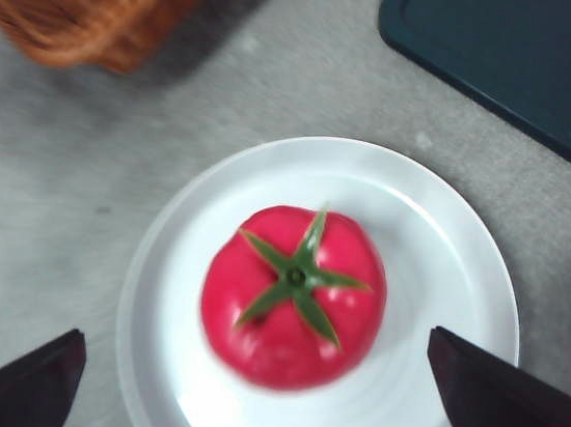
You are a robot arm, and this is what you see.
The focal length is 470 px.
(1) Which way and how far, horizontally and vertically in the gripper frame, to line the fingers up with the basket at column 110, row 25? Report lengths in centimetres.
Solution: left 7.7 centimetres, up 8.4 centimetres
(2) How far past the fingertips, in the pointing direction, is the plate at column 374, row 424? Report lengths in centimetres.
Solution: approx. 6.5 centimetres
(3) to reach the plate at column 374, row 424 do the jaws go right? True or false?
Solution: true
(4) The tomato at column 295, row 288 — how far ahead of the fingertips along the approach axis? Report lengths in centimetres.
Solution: approx. 5.4 centimetres
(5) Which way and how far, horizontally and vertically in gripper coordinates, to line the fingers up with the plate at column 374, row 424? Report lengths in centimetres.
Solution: right 5.3 centimetres, down 8.9 centimetres
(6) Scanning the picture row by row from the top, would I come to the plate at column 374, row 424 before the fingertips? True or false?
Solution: false
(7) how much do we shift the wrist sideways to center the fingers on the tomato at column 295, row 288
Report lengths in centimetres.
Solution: right 1.4 centimetres
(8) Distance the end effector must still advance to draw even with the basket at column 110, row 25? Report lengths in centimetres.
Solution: approx. 16.7 centimetres
